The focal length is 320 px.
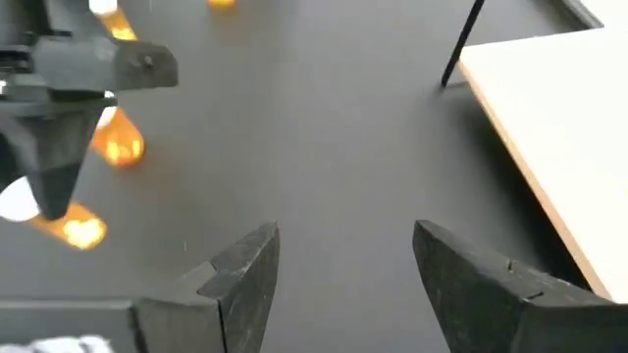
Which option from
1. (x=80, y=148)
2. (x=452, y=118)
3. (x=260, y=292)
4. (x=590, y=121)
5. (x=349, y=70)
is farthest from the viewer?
(x=349, y=70)

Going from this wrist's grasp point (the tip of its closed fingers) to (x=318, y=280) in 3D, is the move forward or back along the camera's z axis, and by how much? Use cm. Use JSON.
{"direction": "forward", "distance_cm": 14.7}

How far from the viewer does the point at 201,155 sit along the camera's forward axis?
31.8 cm

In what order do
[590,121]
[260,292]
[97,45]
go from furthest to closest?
[590,121] > [97,45] > [260,292]

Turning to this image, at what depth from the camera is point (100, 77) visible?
0.126 meters

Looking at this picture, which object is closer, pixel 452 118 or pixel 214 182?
pixel 214 182

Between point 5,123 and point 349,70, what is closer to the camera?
point 5,123

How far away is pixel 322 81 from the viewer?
1.203 ft

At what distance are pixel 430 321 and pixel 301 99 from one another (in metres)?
0.248

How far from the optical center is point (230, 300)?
61 mm

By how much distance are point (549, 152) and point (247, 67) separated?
32.0 cm

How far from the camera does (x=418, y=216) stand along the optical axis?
0.283 metres

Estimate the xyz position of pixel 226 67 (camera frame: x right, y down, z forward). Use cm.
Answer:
(-10.7, -13.3, 38.1)

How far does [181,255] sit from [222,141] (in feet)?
0.392

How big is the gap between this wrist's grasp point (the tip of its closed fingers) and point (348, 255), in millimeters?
164

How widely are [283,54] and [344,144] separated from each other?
153mm

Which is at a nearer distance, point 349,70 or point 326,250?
point 326,250

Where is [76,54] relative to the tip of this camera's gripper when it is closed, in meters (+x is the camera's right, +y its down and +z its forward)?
(-0.105, -0.068, 0.015)

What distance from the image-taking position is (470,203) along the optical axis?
28.8 centimetres

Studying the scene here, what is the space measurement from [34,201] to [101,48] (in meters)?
0.107

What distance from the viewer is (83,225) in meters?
0.217

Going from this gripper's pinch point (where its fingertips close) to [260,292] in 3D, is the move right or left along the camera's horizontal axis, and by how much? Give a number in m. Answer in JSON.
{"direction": "left", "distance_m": 0.025}

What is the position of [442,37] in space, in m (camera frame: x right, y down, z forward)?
(0.161, -0.179, 0.402)

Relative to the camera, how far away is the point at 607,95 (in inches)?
11.34

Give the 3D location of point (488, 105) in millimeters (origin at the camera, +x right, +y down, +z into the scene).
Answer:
(159, -67, 291)

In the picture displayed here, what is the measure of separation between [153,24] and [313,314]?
42.0 cm

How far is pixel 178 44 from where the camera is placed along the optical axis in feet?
1.317
